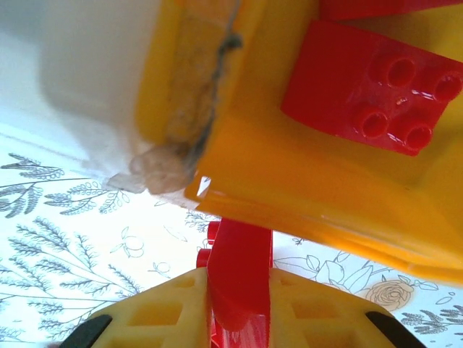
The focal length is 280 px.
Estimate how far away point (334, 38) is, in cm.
8.3
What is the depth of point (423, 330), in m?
0.17
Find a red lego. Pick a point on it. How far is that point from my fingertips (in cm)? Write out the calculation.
Where the fingertips would meet: pixel (237, 281), depth ~ 9.3 cm
Red lego: pixel (365, 87), depth ~ 8.5 cm
Ahead = object depth - fingertip depth = 8.5 - 9.3 = -0.8 cm
Right of the fingertips ~ 3.9 cm
Down from the fingertips ~ -6.2 cm
Total distance = sqrt(ahead**2 + right**2 + down**2) = sqrt((-0.8)**2 + 3.9**2 + (-6.2)**2) = 7.4 cm
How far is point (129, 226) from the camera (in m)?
0.13
